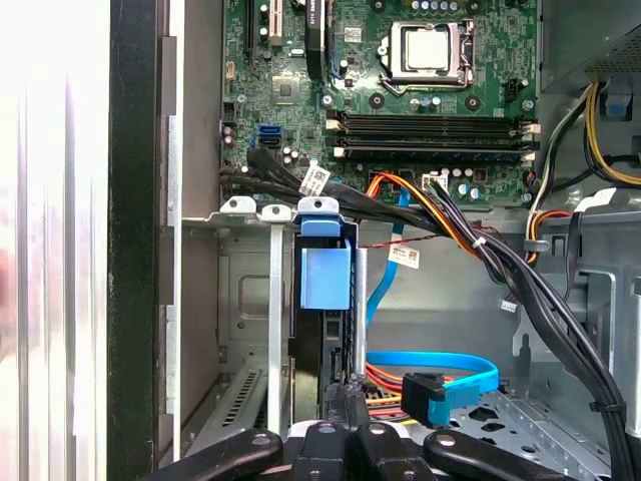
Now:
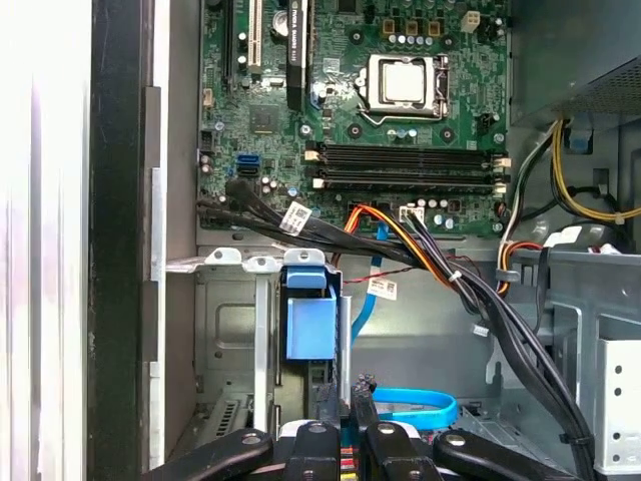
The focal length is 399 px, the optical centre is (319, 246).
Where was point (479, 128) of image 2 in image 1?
[506, 95]
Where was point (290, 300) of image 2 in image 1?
[305, 249]
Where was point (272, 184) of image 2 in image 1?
[294, 154]
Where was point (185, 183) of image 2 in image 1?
[208, 153]
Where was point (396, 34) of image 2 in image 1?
[419, 1]
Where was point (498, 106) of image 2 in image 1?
[527, 72]
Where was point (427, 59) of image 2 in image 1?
[451, 25]
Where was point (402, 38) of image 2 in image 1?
[425, 4]
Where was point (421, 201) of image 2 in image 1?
[444, 170]
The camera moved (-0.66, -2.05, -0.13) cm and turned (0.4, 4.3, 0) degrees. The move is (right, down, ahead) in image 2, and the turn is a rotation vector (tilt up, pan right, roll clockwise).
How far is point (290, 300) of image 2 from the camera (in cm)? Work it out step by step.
In image 1: (305, 249)
Lens distortion: small
With the camera's turn undone = (305, 249) rotated by (-0.4, -4.3, 0) degrees = (275, 252)
Disparity in y = 252 − 300 = -48 px
Pixels from centre = 252 − 246 = 6 px
Depth = (focal length × move down − pixels from centre × move ahead) / disparity = (399 × (-2.05) − 6 × (-0.13)) / (-48) = (-817.95 − (-0.78)) / (-48) = -817.17 / (-48) = 17.0 cm
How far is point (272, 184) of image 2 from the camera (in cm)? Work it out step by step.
In image 1: (294, 154)
Lens distortion: small
With the camera's turn undone = (294, 154) rotated by (-0.4, -4.3, 0) degrees = (264, 156)
Disparity in y = 156 − 184 = -28 px
Pixels from centre = 156 − 246 = -90 px
Depth = (focal length × move down − pixels from centre × move ahead) / disparity = (399 × (-2.05) − (-90) × (-0.13)) / (-28) = (-817.95 − 11.7) / (-28) = -829.65 / (-28) = 29.6 cm
